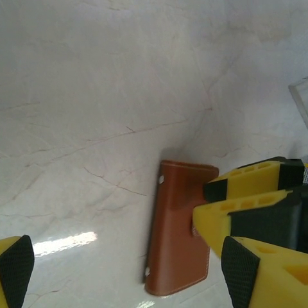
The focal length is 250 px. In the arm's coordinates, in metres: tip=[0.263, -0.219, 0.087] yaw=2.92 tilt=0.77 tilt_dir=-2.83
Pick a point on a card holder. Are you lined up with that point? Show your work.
Card holder: pixel (180, 234)
Where the gripper would land if lowered vertically: (48, 207)
Error right in the picture ≈ 0.103 m
Error up in the picture ≈ -0.039 m
Picture right, in the arm's axes = (cos(yaw), sin(yaw)) = (cos(2.92), sin(2.92)) = (-0.976, 0.220)
Picture up, in the arm's axes = (-sin(yaw), cos(yaw)) = (-0.220, -0.976)
Move = error right × picture right + error up × picture up = 0.103 × (-0.976, 0.220) + (-0.039) × (-0.220, -0.976) = (-0.092, 0.061) m
Goal = tip + move = (0.263, -0.219) + (-0.092, 0.061) = (0.171, -0.158) m
Length of the move = √((-0.092)² + 0.061²) = 0.110 m
Lined up (within 0.02 m)? 0.110 ≥ 0.02, so no
